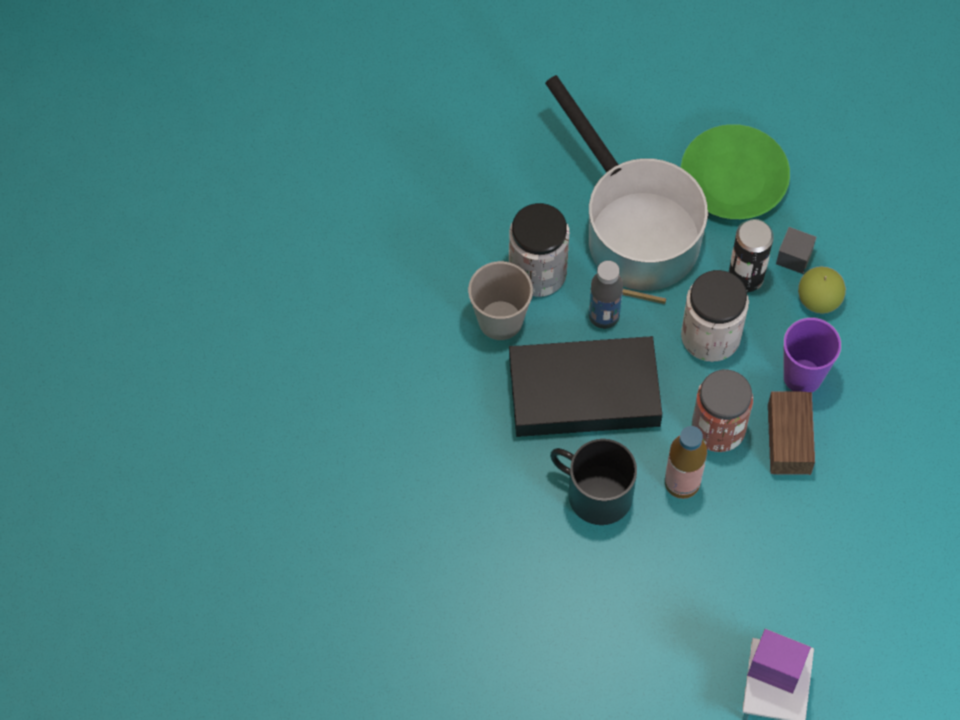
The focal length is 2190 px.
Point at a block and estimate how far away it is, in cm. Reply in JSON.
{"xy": [795, 250], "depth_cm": 319.0}
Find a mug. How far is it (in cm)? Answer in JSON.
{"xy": [599, 480], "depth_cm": 308.1}
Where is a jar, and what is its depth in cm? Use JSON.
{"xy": [714, 315], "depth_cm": 304.5}
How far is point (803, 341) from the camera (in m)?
3.115
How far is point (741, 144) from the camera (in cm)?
330.5
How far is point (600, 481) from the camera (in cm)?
308.0
